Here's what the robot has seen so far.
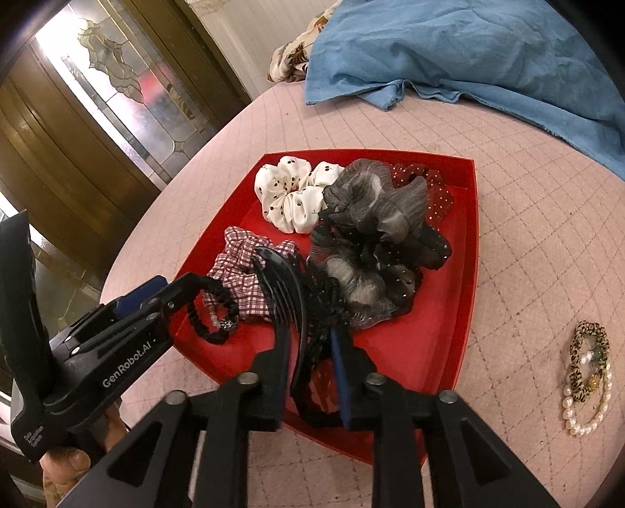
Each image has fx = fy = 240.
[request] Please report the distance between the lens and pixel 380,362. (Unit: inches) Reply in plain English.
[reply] Relative to the camera, pixel 380,362 sits at a depth of 5.6 in.
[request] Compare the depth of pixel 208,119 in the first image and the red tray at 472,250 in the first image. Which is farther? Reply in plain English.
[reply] From the camera's viewpoint, the farther of pixel 208,119 in the first image and the red tray at 472,250 in the first image is pixel 208,119 in the first image.
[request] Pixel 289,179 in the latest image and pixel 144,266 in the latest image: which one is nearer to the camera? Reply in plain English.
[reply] For pixel 289,179 in the latest image versus pixel 144,266 in the latest image, closer to the camera is pixel 289,179 in the latest image.
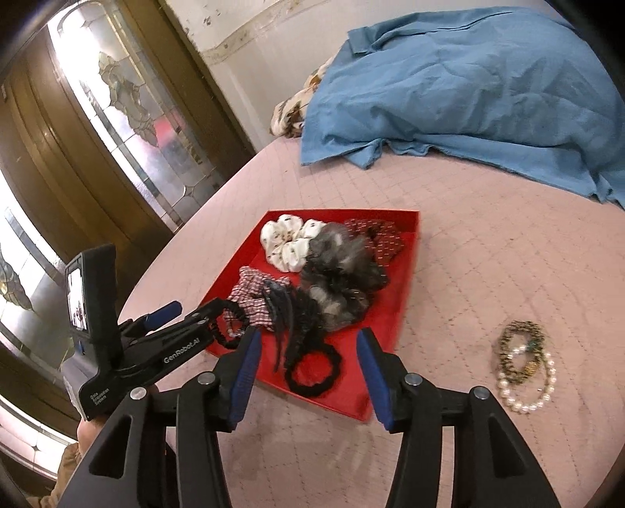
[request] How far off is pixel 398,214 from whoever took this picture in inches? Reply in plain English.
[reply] The camera sees pixel 398,214 at a depth of 10.8 in.
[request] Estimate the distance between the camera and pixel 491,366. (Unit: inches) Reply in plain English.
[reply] In camera coordinates, pixel 491,366 has a depth of 6.1 in.
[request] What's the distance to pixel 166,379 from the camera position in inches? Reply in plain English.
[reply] Along the camera's viewing axis, pixel 166,379 is 10.6 in out.
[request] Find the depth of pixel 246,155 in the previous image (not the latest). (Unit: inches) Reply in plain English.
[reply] The camera's distance to pixel 246,155 in the previous image (not the latest) comes out to 14.9 in.
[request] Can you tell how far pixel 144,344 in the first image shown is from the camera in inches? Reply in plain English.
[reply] The distance between the lens and pixel 144,344 in the first image shown is 3.5 in.
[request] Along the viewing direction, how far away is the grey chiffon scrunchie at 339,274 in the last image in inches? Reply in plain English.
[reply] The grey chiffon scrunchie at 339,274 in the last image appears at a camera distance of 8.8 in.
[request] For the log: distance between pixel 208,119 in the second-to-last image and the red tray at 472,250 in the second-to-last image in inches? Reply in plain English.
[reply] distance from pixel 208,119 in the second-to-last image to the red tray at 472,250 in the second-to-last image is roughly 41.5 in
